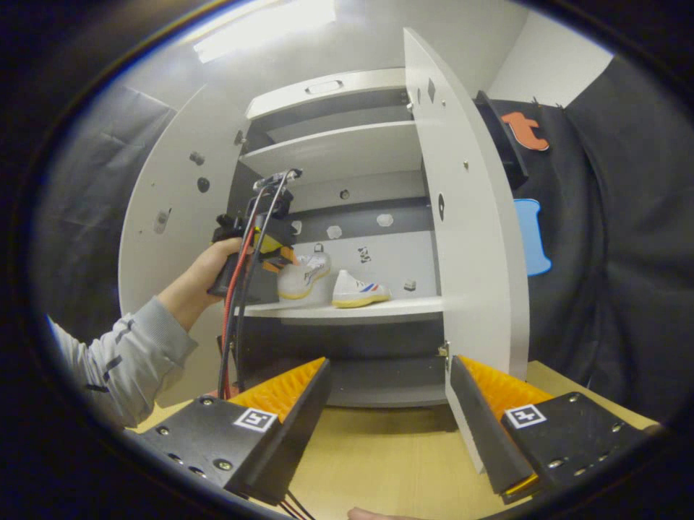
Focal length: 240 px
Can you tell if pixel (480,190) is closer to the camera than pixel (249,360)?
yes

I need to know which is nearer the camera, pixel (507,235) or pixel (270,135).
pixel (507,235)

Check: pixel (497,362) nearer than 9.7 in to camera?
yes

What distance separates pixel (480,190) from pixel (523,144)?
36.5 in

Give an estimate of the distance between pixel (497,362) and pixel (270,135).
33.7 in

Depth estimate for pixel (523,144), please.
24.8 in

